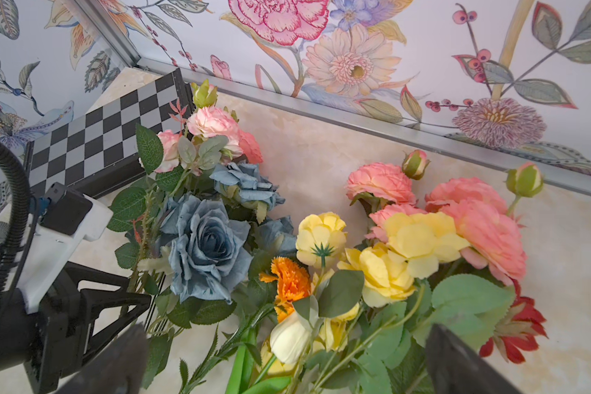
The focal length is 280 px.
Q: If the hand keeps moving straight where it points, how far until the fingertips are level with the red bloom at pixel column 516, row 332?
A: 0.103 m
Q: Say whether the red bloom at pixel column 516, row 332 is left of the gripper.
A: no
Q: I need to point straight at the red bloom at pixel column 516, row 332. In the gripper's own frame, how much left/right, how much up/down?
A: 0.195 m right, 0.126 m down
